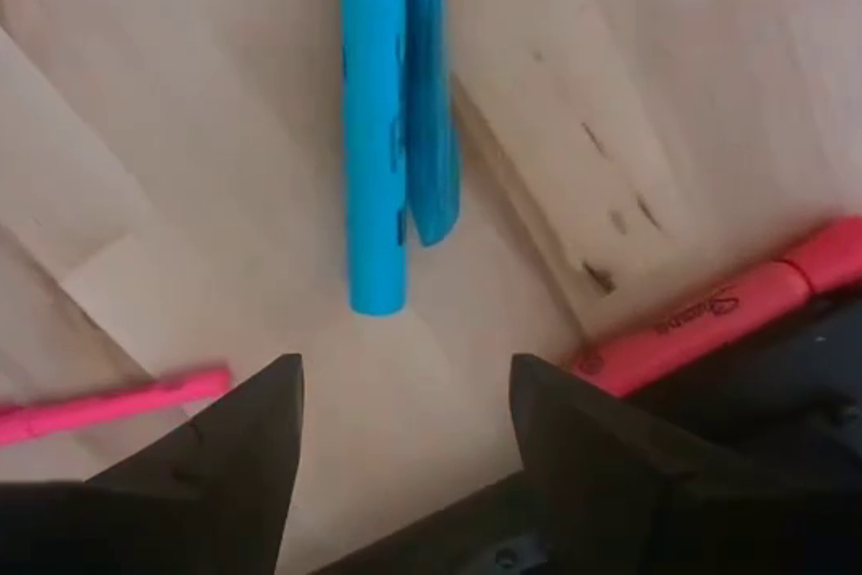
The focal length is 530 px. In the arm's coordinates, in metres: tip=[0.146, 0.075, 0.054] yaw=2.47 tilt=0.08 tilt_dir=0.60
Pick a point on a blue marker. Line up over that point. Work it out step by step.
Blue marker: at (389, 139)
Where the gripper would land: (401, 275)
Offset right in the image ≈ -0.005 m
Offset up in the image ≈ 0.040 m
Image right, in the arm's axes = (cos(yaw), sin(yaw)) = (cos(2.47), sin(2.47)) = (-0.783, 0.622)
Image up, in the arm's axes = (-sin(yaw), cos(yaw)) = (-0.622, -0.783)
Move = offset right · image right + offset up · image up = -0.005 · (-0.783, 0.622) + 0.040 · (-0.622, -0.783) = (-0.021, -0.034) m
New position = tip + move = (0.146, 0.075) + (-0.021, -0.034) = (0.125, 0.041) m
Distance to move = √((-0.021)² + (-0.034)²) = 0.040 m
Already lined up (within 0.02 m)? 0.040 ≥ 0.02, so no
